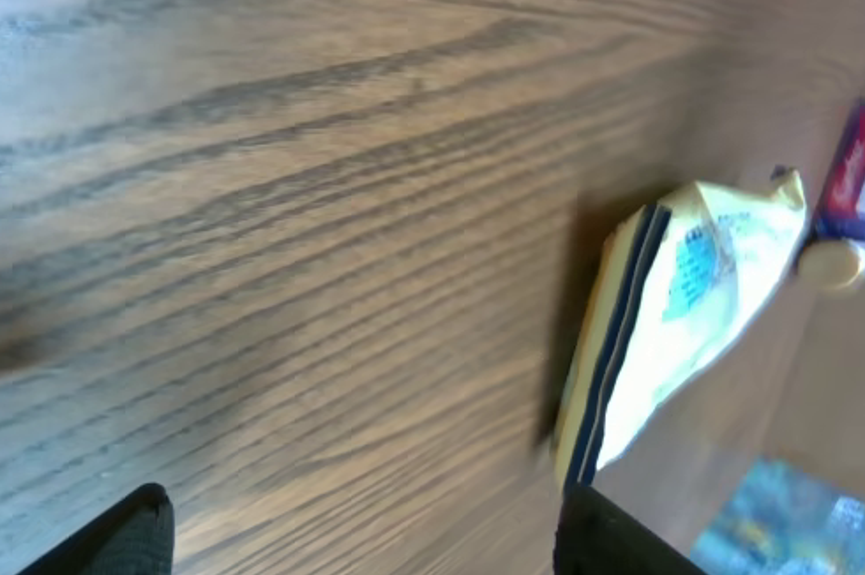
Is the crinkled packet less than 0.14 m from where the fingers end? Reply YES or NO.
NO

